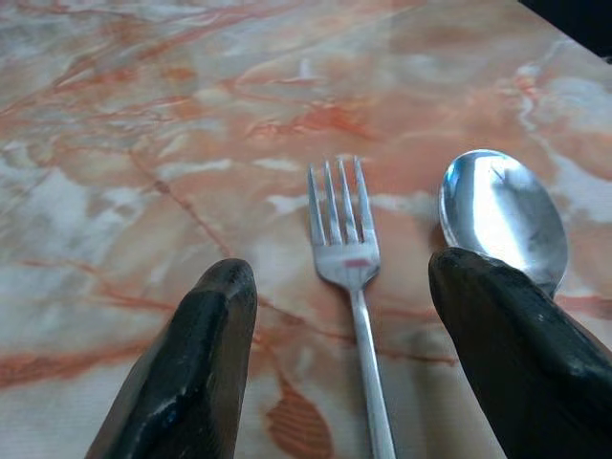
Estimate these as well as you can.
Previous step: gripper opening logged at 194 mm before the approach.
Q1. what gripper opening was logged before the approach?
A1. The logged gripper opening was 194 mm.

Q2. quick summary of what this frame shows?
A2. A metal fork and spoon lie on a pink and white marble-patterned surface, with two dark gripper fingers reaching in from the bottom.

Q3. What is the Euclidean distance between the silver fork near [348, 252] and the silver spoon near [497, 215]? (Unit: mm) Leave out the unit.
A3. 51

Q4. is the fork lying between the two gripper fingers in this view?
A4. Yes, the fork is between the two dark gripper fingers.

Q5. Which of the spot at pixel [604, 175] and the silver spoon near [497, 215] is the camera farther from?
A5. spot at pixel [604, 175]

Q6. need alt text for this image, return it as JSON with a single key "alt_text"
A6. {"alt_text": "Wrist camera view of a fork and a spoon on a marbled surface, with black gripper fingers in the foreground"}

